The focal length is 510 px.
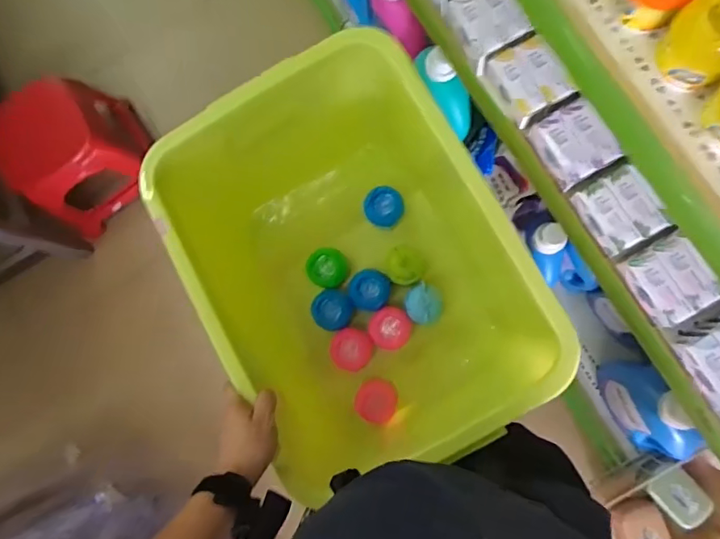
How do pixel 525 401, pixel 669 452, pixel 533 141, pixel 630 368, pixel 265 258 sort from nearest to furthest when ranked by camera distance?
pixel 525 401 < pixel 533 141 < pixel 265 258 < pixel 669 452 < pixel 630 368

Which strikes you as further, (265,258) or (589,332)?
(589,332)

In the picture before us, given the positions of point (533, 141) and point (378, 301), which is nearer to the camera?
point (533, 141)

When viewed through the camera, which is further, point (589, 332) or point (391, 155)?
point (589, 332)

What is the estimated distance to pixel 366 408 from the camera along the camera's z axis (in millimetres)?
788

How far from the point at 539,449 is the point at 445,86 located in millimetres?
639

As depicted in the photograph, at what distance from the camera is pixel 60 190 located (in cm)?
121.6

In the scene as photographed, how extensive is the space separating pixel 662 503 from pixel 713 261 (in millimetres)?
752

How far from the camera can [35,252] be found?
1.377 m

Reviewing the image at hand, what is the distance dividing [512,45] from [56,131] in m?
0.999

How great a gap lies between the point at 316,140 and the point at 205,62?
4.188ft

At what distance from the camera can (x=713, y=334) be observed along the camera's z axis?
0.641 meters

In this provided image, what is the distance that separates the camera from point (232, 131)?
66.7 centimetres

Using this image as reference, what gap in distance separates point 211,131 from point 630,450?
3.387 feet

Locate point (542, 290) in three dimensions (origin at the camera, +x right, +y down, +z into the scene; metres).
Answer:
(0.205, 0.023, 0.571)

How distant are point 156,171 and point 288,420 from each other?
0.416m

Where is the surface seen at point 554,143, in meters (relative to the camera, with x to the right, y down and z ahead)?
(0.263, -0.171, 0.687)

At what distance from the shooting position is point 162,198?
0.635 m

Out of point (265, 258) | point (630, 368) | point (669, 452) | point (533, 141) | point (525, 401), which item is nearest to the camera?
point (525, 401)

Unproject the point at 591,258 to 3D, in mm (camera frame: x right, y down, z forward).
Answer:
(335, -16, 737)

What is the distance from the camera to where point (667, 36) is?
0.444 m

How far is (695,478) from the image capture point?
3.188ft

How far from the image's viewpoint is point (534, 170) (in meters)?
0.765
